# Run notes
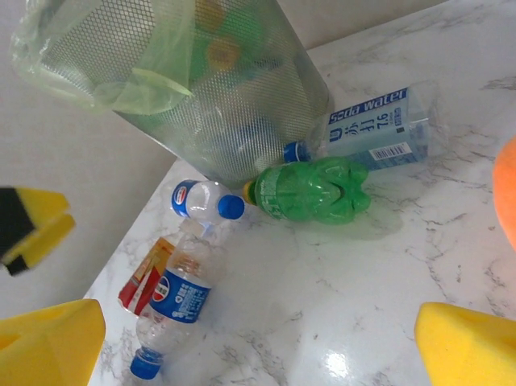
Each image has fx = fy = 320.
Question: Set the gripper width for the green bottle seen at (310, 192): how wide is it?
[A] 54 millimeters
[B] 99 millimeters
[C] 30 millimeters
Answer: [A]

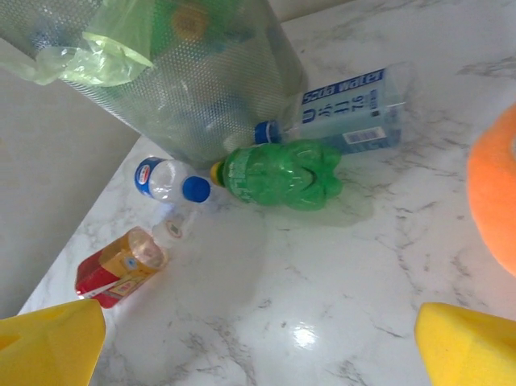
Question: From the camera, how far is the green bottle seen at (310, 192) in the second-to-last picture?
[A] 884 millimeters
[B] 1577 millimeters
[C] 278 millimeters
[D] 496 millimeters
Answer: [C]

